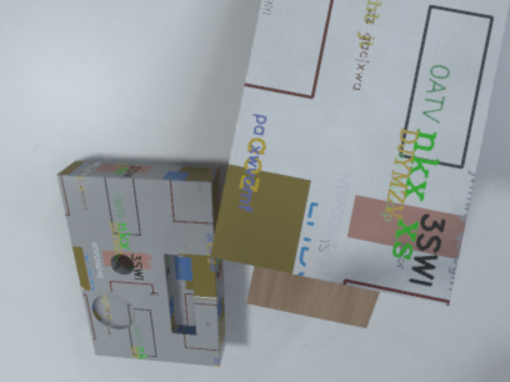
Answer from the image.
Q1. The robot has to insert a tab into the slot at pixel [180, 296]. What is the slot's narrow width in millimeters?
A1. 17

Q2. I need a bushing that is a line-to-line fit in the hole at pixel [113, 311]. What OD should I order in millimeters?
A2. 30

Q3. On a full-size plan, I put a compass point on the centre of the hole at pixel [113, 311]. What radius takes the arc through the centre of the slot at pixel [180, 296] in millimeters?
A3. 50

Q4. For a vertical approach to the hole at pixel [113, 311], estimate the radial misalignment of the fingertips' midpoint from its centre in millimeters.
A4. 153

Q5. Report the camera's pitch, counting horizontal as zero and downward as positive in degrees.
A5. 65

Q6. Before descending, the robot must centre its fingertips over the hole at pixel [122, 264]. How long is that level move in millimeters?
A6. 127

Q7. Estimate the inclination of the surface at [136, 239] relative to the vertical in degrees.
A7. 90

